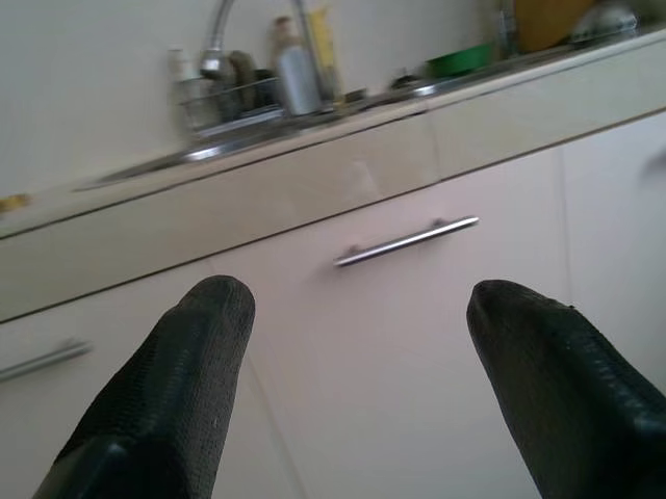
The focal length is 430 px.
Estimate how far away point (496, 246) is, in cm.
47.7
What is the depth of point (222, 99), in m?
0.83
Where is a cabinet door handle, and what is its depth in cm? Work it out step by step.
Pixel: (442, 228)
Edge pixels: (335, 261), (475, 216)
Span in the image = sqrt((475 - 335)**2 + (261 - 216)**2) = 147 px
Actual span ~ 14.8 cm
Depth = focal length * actual span / span in the image = 430 * 14.8 / 147 = 43.3 cm
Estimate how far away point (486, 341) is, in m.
0.09
